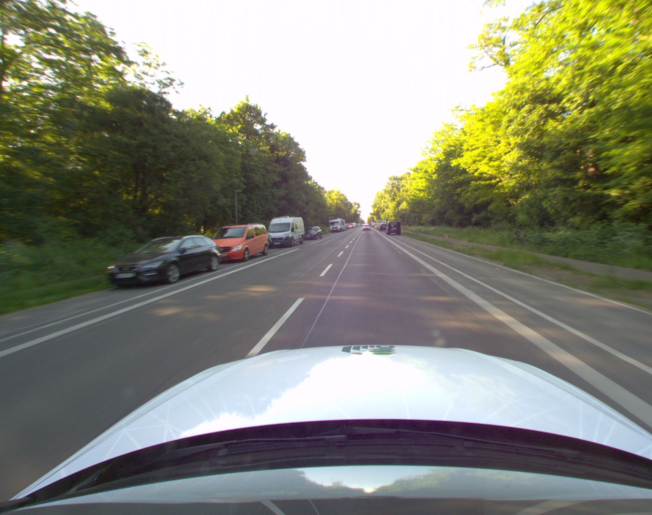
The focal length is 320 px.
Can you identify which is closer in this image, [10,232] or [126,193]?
[10,232]

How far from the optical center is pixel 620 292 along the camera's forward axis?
5.96 m

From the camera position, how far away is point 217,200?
3320 centimetres

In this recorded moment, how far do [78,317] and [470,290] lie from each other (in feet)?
26.3

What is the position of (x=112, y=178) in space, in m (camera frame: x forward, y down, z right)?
(18.16, -4.19, -11.08)

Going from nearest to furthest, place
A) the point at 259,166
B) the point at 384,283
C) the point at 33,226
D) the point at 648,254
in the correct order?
the point at 384,283 → the point at 648,254 → the point at 33,226 → the point at 259,166

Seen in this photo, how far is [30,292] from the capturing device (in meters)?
9.29

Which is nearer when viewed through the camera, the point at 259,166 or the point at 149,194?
the point at 149,194

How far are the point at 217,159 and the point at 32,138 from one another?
891cm

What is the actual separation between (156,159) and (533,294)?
1938 cm

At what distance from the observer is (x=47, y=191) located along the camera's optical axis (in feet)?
54.7

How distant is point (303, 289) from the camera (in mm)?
7981

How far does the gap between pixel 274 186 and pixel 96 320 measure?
142ft

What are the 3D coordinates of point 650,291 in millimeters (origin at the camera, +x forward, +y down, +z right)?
(6570, 789, 7297)

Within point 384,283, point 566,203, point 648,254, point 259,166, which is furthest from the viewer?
point 259,166

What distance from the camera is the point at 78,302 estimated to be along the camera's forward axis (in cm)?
886

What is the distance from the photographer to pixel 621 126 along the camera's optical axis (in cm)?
877

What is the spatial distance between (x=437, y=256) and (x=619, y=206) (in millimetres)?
8169

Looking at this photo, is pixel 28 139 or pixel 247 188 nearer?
pixel 28 139

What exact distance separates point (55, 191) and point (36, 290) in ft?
32.1

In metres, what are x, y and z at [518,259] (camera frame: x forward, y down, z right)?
(11.91, 0.10, 7.55)

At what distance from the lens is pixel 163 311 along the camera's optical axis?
6868mm

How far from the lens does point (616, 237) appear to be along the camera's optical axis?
10910mm
